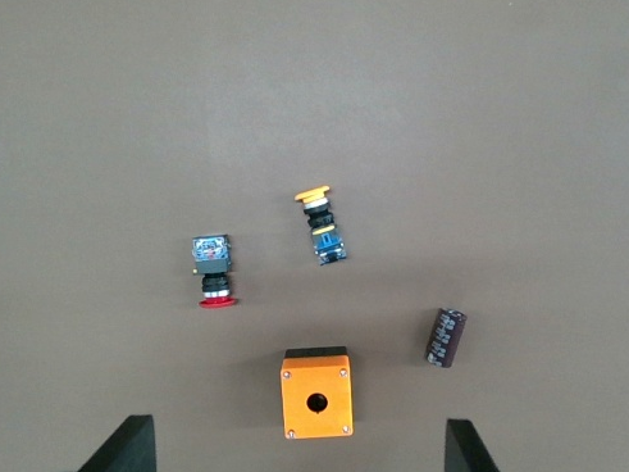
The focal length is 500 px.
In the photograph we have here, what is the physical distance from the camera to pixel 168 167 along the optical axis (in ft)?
1.79

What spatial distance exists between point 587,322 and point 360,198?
0.30m

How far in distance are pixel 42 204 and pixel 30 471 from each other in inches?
12.56

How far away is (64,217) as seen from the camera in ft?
1.83

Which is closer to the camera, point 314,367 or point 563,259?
point 314,367

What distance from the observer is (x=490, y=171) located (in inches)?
21.20

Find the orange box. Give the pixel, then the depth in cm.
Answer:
(317, 404), 51.9 cm

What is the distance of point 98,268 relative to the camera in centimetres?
56.2

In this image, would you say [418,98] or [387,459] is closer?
[418,98]

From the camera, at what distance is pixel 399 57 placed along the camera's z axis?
527mm

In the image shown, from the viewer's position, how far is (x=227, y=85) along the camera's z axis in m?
0.54

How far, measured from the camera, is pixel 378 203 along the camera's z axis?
54.6 centimetres

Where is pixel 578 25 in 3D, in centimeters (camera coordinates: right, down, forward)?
(28.1, -22.5, 51.8)

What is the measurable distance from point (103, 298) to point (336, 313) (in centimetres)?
26.3

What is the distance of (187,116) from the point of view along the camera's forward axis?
540mm

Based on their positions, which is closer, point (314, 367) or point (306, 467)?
point (314, 367)

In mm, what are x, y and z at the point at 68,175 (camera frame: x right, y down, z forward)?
(-267, -66, 551)

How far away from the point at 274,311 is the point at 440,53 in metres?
0.33
